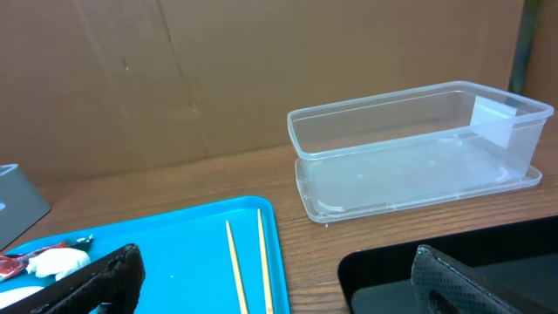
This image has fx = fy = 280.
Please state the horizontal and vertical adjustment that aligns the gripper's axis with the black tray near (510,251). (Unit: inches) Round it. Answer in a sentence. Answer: It's 9 inches to the right and 5 inches down in the gripper's frame.
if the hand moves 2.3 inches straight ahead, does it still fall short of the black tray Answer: Yes
